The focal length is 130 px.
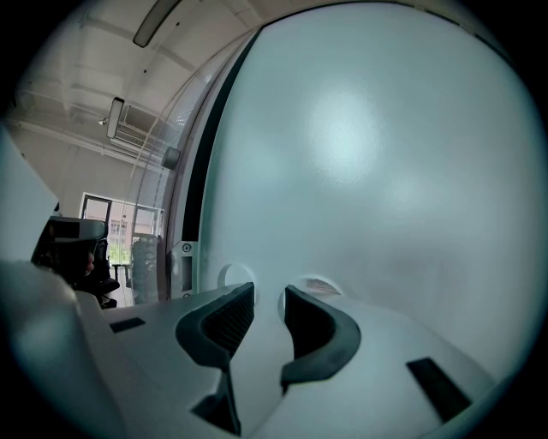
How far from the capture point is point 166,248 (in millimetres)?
128

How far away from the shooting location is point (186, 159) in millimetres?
142

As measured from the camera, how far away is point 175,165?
0.142m

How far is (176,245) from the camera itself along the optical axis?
0.427 ft

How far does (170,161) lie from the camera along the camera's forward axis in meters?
0.139

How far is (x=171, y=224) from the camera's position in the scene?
131 millimetres
